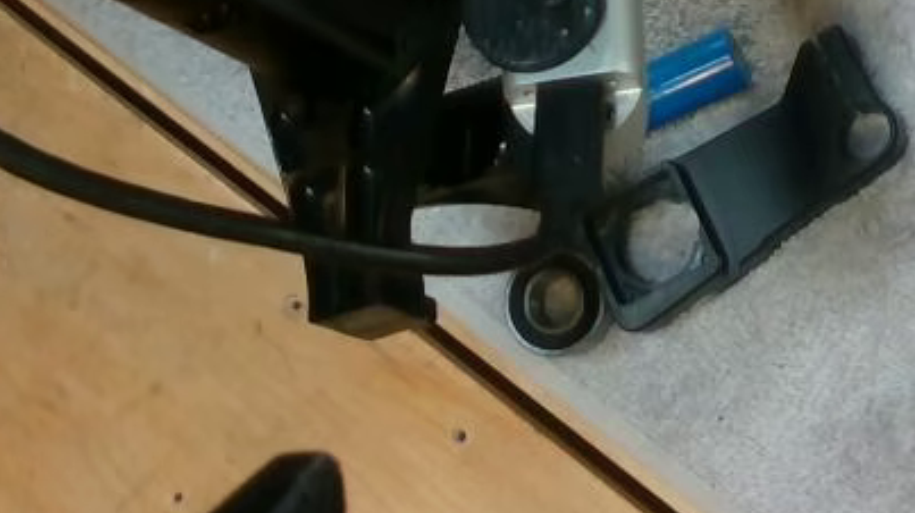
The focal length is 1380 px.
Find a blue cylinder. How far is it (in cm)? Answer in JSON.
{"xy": [707, 71], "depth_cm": 37.9}
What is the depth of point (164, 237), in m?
0.45
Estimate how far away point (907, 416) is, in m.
0.36
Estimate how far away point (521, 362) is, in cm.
39.7
